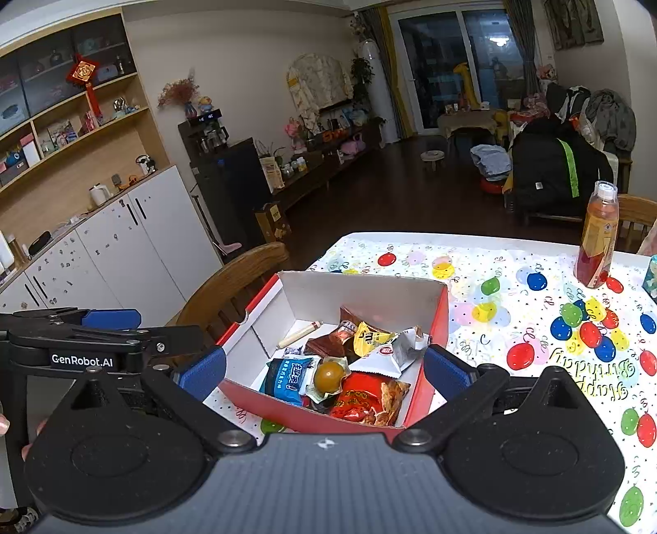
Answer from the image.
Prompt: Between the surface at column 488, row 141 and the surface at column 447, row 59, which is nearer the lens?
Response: the surface at column 488, row 141

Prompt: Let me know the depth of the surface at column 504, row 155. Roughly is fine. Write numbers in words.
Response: two hundred eight centimetres

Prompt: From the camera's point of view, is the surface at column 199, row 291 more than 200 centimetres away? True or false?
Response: false

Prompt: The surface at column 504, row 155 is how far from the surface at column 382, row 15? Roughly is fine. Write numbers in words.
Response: three hundred twenty-four centimetres

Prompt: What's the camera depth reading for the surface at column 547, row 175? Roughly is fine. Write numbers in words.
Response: one hundred thirty-eight centimetres

